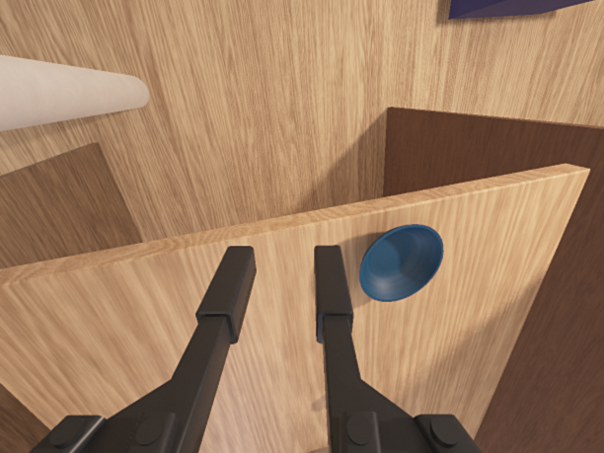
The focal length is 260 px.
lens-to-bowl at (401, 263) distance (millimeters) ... 287
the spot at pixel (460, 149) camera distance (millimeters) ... 703
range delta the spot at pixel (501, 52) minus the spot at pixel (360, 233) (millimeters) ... 753
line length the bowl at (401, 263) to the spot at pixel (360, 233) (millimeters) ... 66
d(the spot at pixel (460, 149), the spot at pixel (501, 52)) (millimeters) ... 676
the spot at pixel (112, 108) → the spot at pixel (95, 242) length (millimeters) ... 373
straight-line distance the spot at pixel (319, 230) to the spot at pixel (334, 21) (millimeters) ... 905
